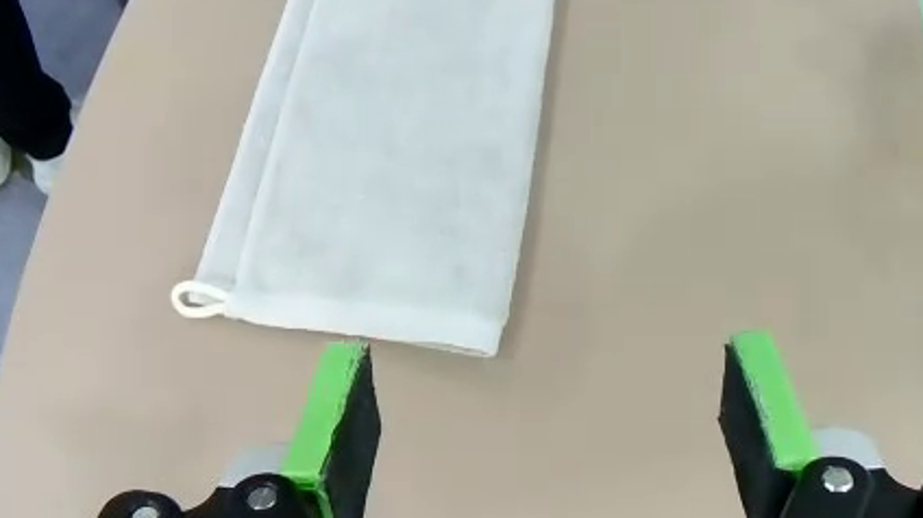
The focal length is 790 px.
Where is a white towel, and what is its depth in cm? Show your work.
Location: (397, 131)
Edge pixels: (258, 84), (541, 123)
Span in the image = √((541 - 258)² + (123 - 84)²) = 286 px
Actual span ≈ 19.0 cm
Distance from the camera = focal length × actual span / span in the image = 790 × 19.0 / 286 = 52.5 cm
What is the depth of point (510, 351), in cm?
43.3
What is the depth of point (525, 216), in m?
0.467
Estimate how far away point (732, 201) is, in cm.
48.0
